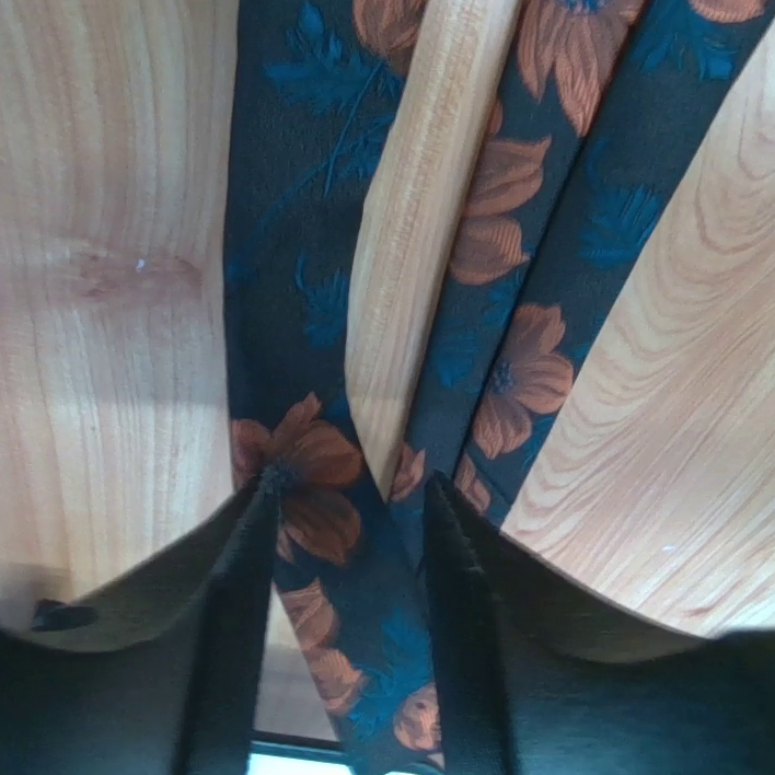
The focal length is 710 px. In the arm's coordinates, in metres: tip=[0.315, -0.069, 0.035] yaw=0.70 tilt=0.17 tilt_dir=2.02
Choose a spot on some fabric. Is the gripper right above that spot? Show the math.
Fabric: at (610, 96)
Spot straight below the gripper: (348, 421)
Offset right in the image ~ 0.046 m
Offset up in the image ~ 0.071 m
Image right, in the arm's axes = (cos(yaw), sin(yaw)) = (cos(0.70), sin(0.70)) = (0.765, 0.644)
Image up, in the arm's axes = (-sin(yaw), cos(yaw)) = (-0.644, 0.765)
Move = offset right * image right + offset up * image up = 0.046 * (0.765, 0.644) + 0.071 * (-0.644, 0.765) = (-0.011, 0.084) m
Target = tip + move = (0.315, -0.069) + (-0.011, 0.084) = (0.304, 0.015) m
Length of the move = sqrt((-0.011)**2 + 0.084**2) = 0.085 m
Lined up (within 0.02 m)? 0.085 >= 0.02, so no
